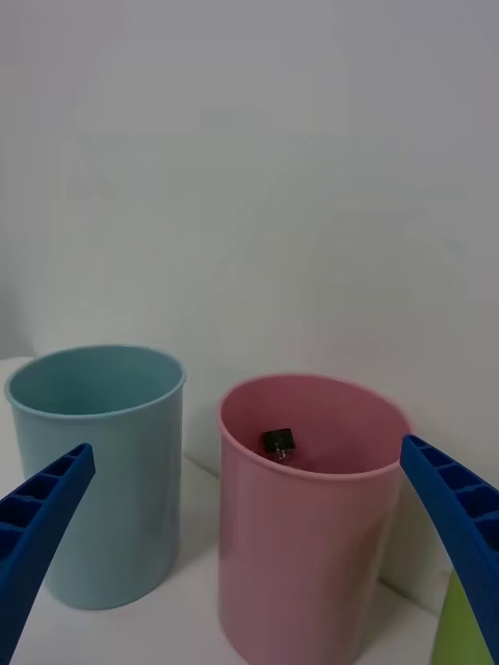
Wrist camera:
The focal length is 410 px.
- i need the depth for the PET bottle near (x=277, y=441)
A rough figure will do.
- About 424 mm.
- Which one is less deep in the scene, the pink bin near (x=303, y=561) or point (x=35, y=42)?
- The pink bin near (x=303, y=561).
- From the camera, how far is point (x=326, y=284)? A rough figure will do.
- About 409 mm.
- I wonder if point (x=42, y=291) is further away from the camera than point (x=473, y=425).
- Yes.
